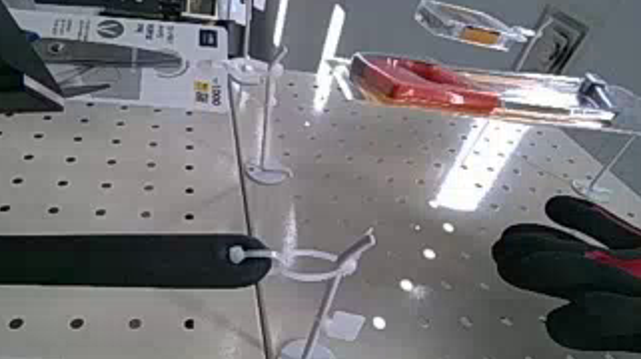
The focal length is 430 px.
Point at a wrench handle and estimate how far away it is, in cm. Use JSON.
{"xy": [94, 260], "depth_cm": 13.9}
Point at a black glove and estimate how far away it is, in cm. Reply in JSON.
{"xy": [604, 278], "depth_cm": 18.5}
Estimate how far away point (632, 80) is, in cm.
141.4
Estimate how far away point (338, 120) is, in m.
0.435
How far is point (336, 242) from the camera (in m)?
0.302
